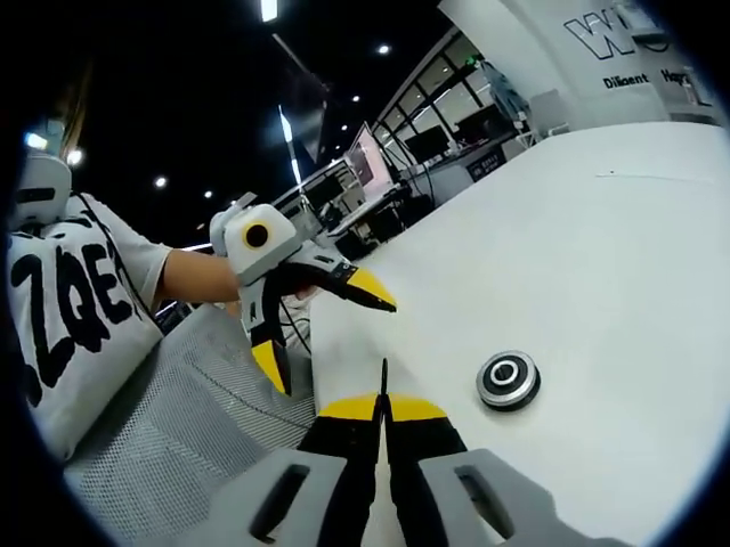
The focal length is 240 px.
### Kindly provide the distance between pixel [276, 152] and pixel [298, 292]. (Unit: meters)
Around 3.523 meters.

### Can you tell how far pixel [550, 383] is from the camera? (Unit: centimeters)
Around 12.2 centimeters.

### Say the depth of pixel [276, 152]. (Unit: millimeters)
Around 2935 millimeters.

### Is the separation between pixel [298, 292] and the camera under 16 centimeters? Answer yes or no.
No.

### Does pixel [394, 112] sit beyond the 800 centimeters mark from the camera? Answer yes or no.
No.

